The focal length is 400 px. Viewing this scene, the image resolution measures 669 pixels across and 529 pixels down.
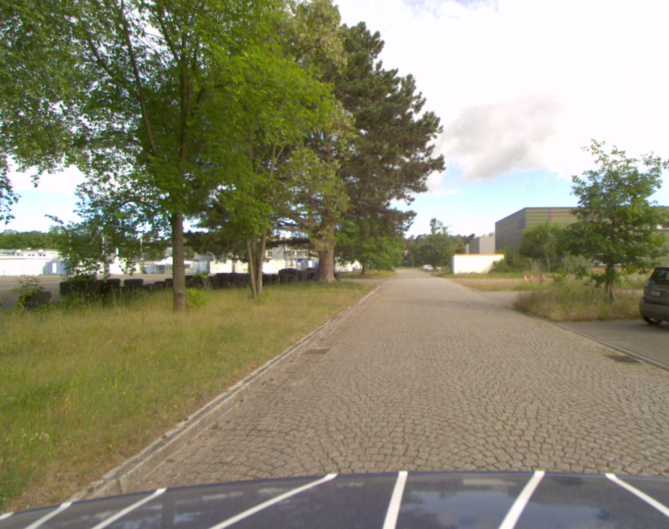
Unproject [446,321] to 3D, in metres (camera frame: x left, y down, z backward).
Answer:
(-3.37, 1.68, -11.46)

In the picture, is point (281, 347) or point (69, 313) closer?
point (281, 347)

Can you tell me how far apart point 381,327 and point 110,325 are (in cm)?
642

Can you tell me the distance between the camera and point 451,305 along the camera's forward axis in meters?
15.8

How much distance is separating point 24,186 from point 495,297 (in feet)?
57.9

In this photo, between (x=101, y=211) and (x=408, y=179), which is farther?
(x=408, y=179)

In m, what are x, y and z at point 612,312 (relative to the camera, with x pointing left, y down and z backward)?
(-7.92, 1.36, -10.22)

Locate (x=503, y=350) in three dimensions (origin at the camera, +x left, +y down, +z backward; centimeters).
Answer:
(-334, 170, -742)

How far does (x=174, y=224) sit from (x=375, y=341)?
616cm

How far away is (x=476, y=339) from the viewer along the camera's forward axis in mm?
8583

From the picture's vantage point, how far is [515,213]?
6597 centimetres

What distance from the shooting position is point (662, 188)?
1045cm

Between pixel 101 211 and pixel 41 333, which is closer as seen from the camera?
pixel 41 333

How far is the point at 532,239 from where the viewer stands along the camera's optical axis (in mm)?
47056

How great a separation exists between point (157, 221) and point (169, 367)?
721 centimetres

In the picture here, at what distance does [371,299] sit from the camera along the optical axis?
19.9m

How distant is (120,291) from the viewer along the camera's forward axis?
15800mm

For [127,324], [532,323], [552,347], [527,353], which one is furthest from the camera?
[532,323]

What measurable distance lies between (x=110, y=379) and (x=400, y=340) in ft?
17.9

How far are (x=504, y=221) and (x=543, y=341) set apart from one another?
7328 cm

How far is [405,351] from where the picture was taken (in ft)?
25.6

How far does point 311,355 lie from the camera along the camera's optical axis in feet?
27.3

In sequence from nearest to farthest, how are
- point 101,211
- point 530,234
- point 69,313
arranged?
point 69,313 → point 101,211 → point 530,234
